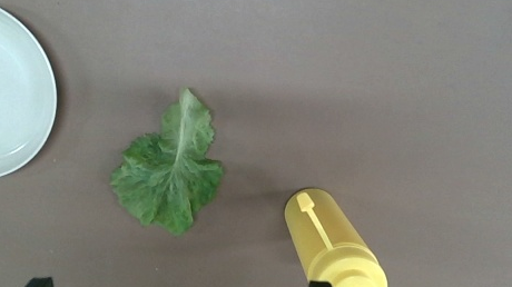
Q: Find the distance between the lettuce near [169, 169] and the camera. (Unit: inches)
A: 19.1 inches
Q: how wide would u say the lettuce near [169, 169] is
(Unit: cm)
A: 14.0 centimeters
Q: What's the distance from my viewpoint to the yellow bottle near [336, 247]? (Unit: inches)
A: 14.4 inches
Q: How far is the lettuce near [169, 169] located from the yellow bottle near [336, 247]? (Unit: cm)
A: 20.2 centimeters
